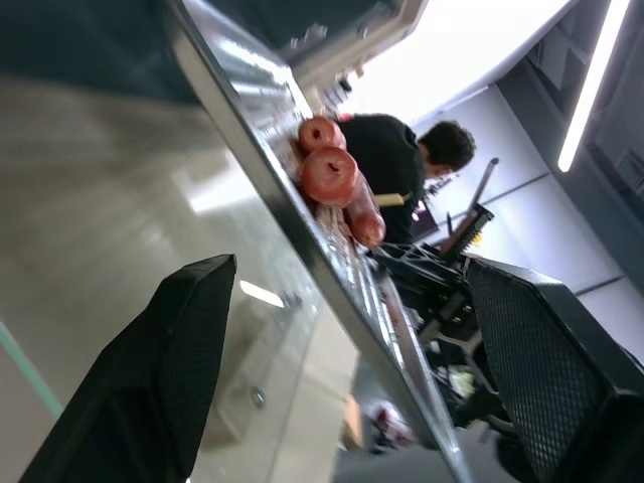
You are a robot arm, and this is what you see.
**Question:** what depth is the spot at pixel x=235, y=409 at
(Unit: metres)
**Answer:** 0.193 m.

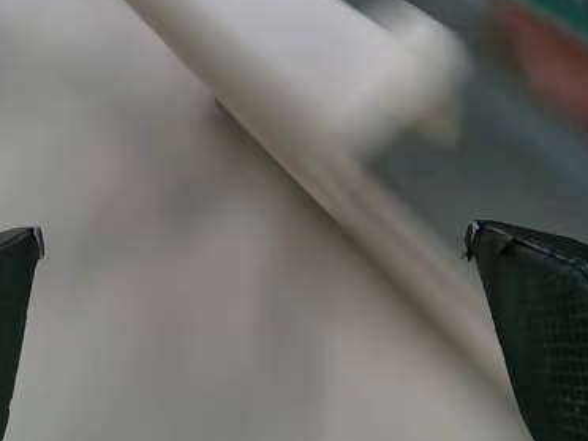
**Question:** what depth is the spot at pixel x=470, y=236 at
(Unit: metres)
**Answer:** 0.109 m.

